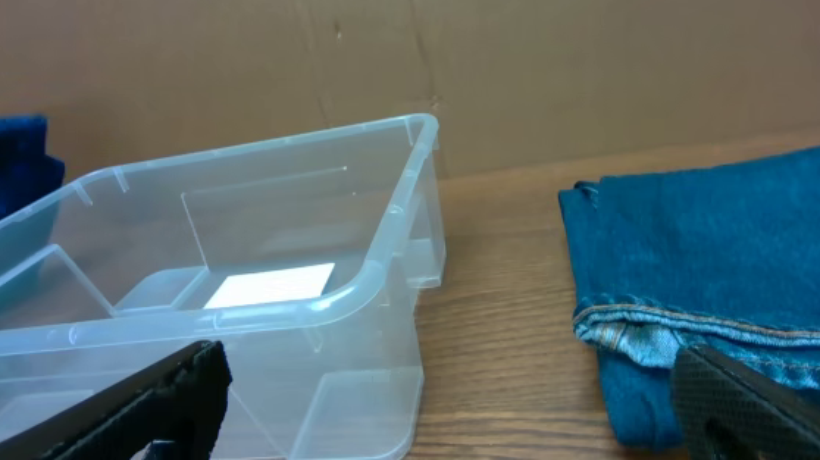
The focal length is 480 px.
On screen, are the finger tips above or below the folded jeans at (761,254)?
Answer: below
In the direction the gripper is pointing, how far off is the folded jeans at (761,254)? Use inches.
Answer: 7.7
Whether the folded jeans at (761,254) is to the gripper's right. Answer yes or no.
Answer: yes
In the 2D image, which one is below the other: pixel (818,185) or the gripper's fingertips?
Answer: the gripper's fingertips
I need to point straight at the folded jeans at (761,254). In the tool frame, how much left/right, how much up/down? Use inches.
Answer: 8.1 right, then 3.7 down
